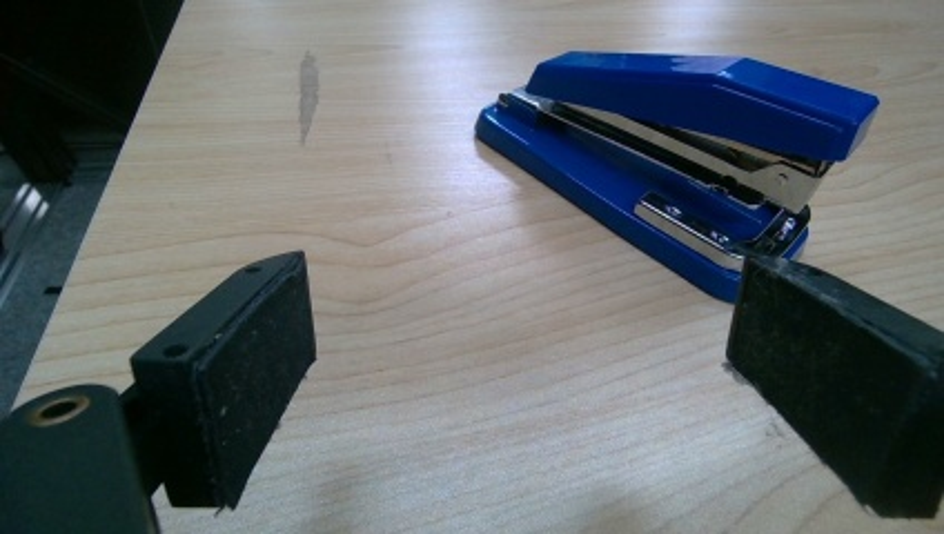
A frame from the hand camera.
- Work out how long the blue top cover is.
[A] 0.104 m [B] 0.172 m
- A
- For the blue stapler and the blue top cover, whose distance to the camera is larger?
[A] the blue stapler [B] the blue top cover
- A
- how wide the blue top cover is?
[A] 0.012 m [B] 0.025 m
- B
